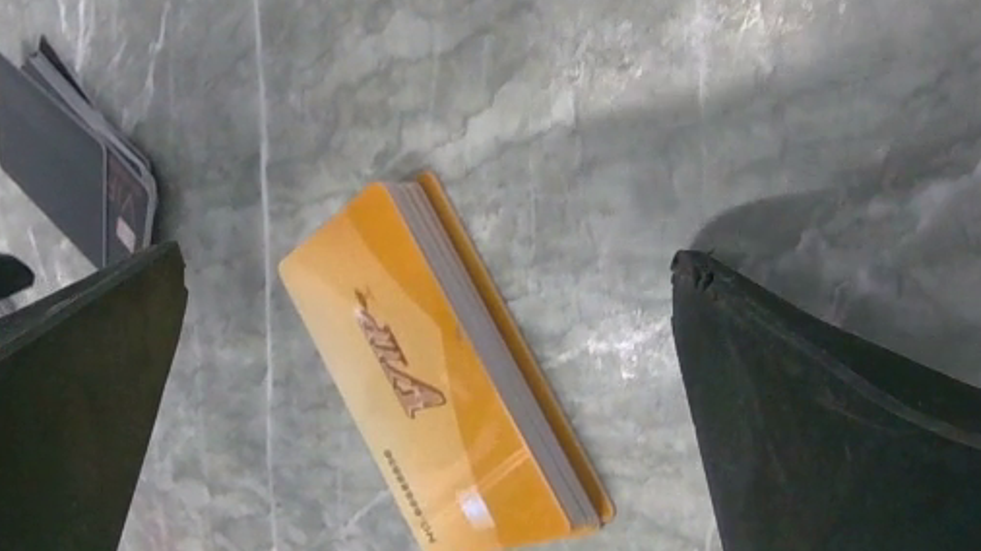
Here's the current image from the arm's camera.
What's the end-to-end length of the orange VIP card? Answer: 8.6 cm
